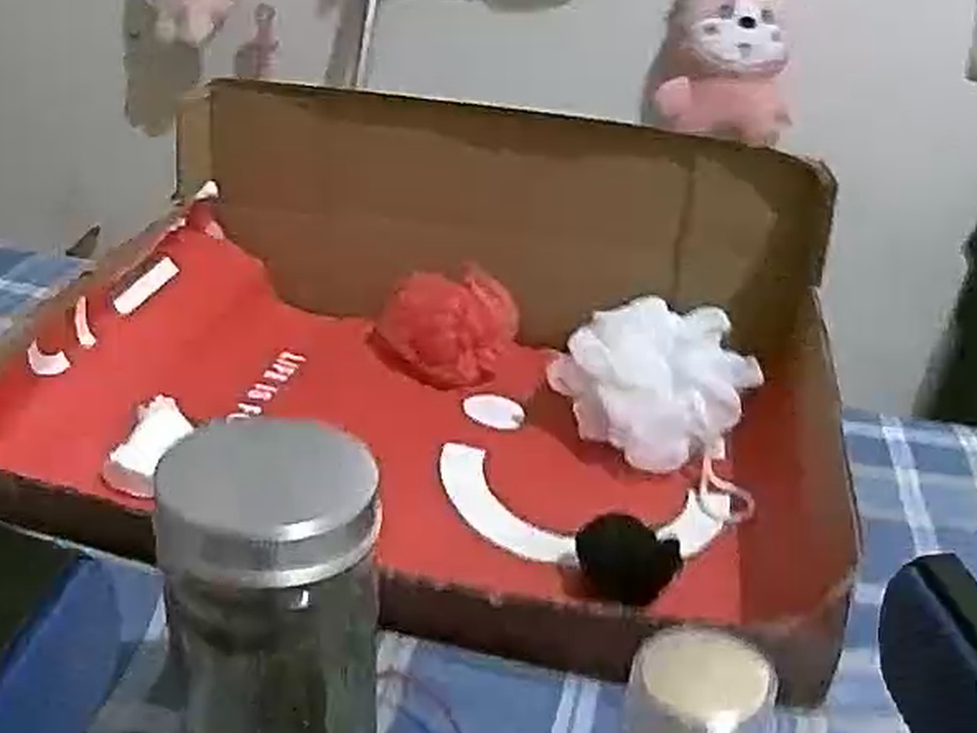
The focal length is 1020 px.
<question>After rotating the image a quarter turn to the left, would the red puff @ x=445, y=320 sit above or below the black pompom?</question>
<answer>Below</answer>
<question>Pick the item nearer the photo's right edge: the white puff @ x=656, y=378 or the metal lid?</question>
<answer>The white puff</answer>
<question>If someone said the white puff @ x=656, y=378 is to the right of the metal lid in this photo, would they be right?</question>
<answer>Yes</answer>
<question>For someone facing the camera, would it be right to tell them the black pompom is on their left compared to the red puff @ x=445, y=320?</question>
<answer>Yes</answer>
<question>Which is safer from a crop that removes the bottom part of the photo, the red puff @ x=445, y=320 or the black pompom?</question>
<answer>The red puff</answer>
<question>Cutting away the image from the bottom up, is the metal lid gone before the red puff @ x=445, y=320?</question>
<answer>Yes</answer>
